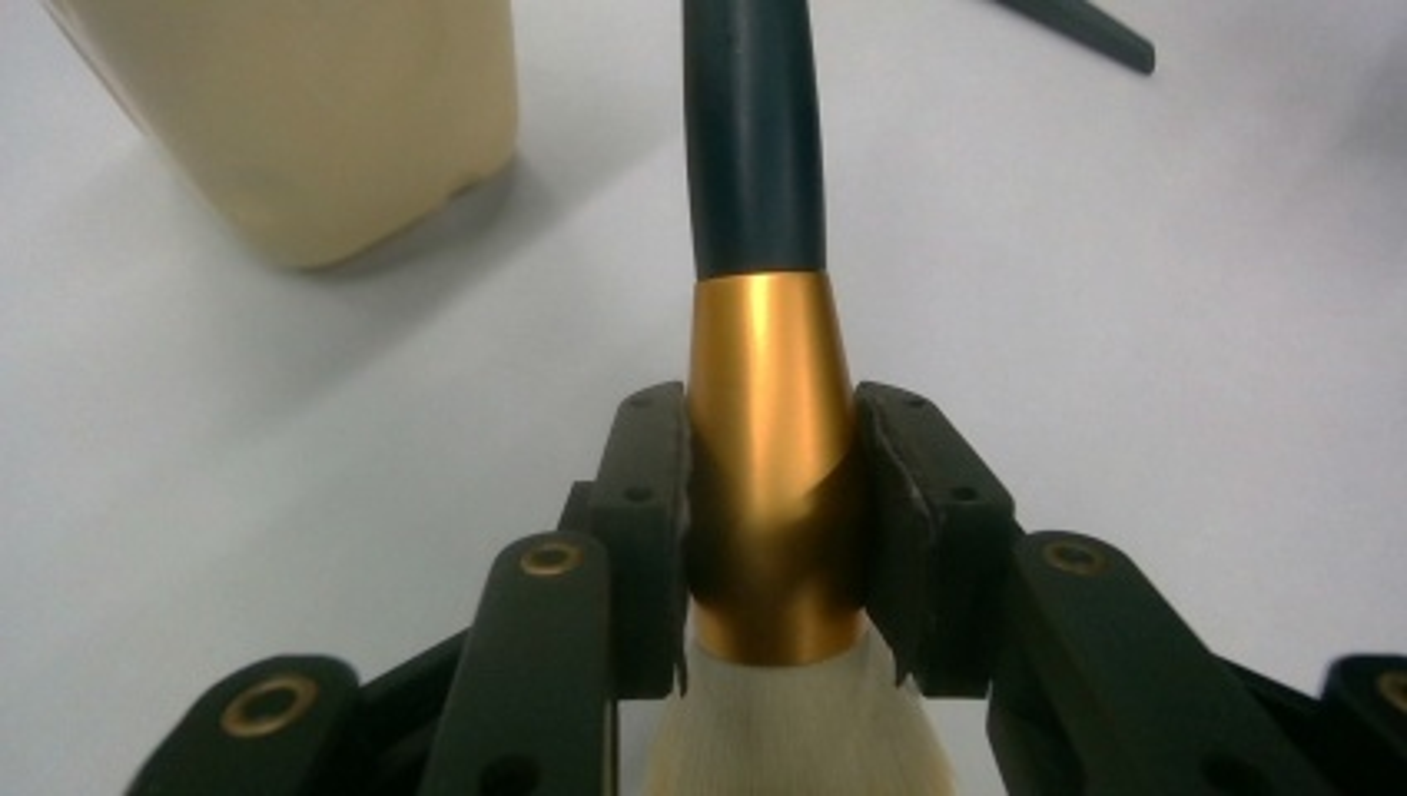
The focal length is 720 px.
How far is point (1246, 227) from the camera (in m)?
0.251
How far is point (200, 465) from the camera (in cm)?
16.5
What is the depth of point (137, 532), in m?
0.157
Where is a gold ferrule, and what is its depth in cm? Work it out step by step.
Position in the image: (774, 548)
Opposite edges: (774, 273), (774, 664)
Size in the image = 664 − 273 = 391 px
Physical size ≈ 4.1 cm
Depth = focal length × physical size / size in the image = 720 × 4.1 / 391 = 7.5 cm
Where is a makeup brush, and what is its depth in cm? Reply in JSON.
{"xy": [794, 721], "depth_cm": 7.4}
